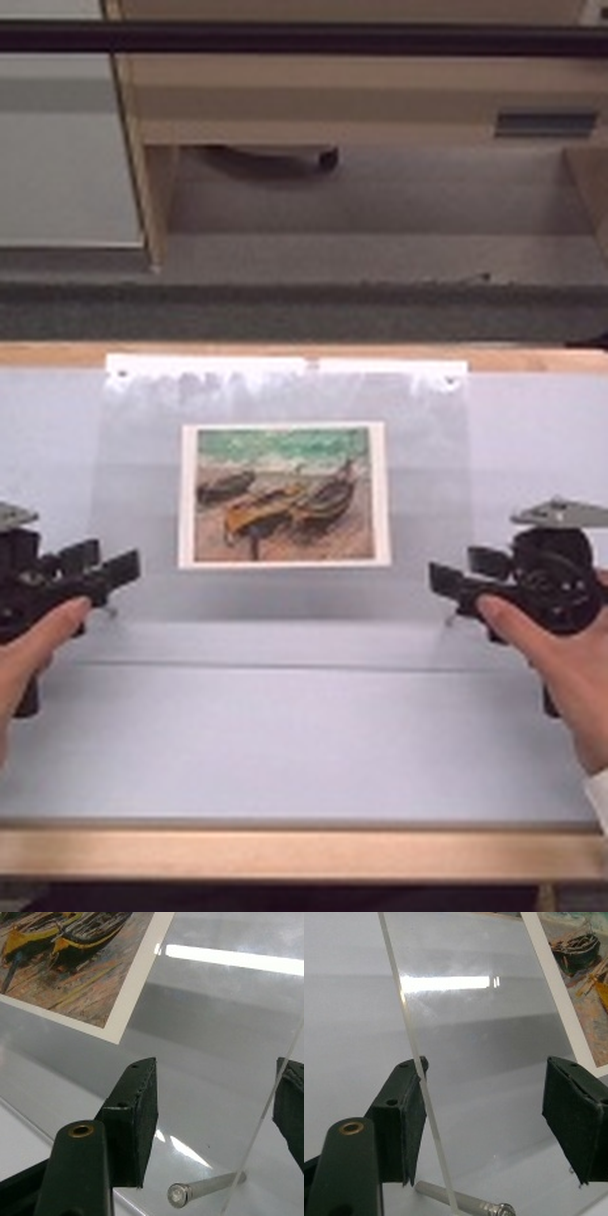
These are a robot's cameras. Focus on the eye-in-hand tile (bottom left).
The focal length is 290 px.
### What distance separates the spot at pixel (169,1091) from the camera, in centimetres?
That's 18.7 cm.

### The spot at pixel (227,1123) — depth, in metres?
The depth is 0.158 m.

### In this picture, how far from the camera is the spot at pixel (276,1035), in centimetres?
I'd estimate 17.3 cm.

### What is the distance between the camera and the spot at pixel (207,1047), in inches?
Estimated at 7.5 in.

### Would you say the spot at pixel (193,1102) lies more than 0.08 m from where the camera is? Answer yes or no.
Yes.

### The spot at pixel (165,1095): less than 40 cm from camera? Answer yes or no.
Yes.

